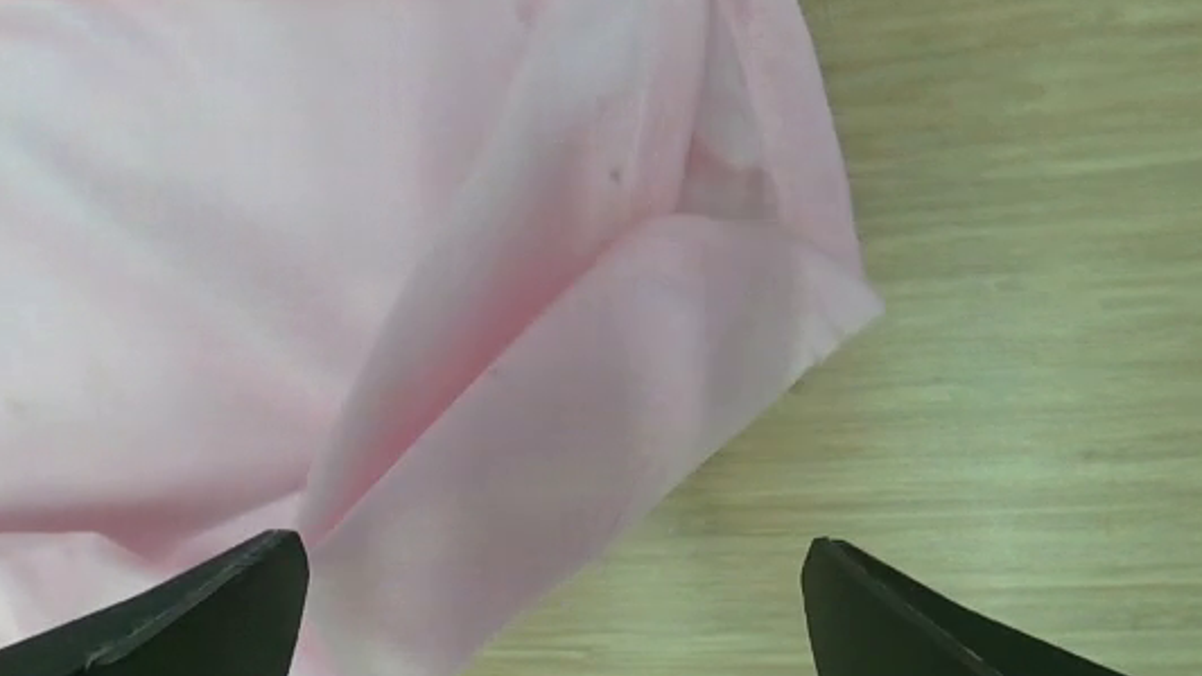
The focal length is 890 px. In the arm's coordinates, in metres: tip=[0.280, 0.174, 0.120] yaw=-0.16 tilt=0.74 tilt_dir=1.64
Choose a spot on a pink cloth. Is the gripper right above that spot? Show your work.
Pink cloth: at (392, 236)
Where the gripper would land: (617, 476)
Gap right in the image ≈ -0.070 m
Gap up in the image ≈ 0.064 m
Image right, in the arm's axes = (cos(yaw), sin(yaw)) = (cos(-0.16), sin(-0.16)) = (0.987, -0.159)
Image up, in the arm's axes = (-sin(yaw), cos(yaw)) = (0.159, 0.987)
Move = gap right * image right + gap up * image up = -0.070 * (0.987, -0.159) + 0.064 * (0.159, 0.987) = (-0.059, 0.074) m
Goal = tip + move = (0.280, 0.174) + (-0.059, 0.074) = (0.221, 0.248) m
Distance to move = sqrt((-0.059)^2 + 0.074^2) = 0.095 m
Lined up (within 0.02 m)? 0.095 >= 0.02, so no
